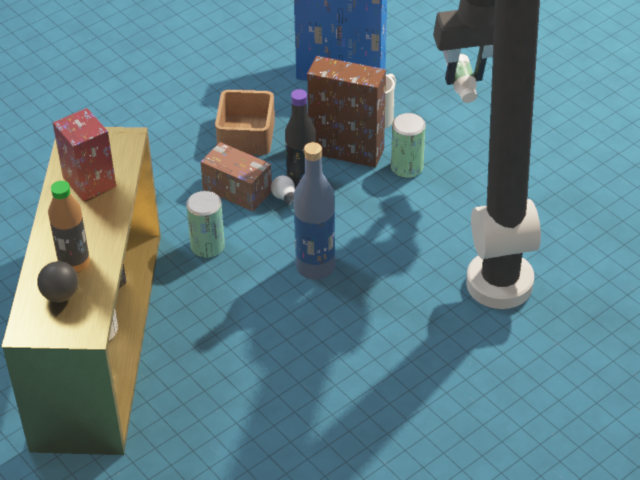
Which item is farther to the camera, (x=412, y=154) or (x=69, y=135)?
(x=412, y=154)

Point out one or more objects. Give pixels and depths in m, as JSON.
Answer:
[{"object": "bottle", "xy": [465, 80], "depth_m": 2.832}]

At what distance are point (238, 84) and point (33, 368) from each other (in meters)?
1.05

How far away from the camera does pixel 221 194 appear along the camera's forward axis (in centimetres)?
299.1

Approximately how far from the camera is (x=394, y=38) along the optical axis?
335.3 centimetres

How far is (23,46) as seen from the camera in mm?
3350

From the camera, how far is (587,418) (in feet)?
8.53

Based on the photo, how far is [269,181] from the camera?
298.0 cm

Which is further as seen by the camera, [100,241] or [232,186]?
[232,186]

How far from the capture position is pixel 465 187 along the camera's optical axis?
118.54 inches

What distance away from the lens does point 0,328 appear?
9.063 feet

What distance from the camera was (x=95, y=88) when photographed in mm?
3244

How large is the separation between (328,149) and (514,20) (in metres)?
0.74

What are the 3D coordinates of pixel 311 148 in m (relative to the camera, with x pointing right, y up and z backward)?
(-0.015, 0.162, -2.650)

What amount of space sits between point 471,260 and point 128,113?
0.83 m

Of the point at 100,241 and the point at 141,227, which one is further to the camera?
the point at 141,227

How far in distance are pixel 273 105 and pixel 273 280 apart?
1.491 feet

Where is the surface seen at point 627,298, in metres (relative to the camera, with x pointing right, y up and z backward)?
(0.576, -0.109, -2.795)
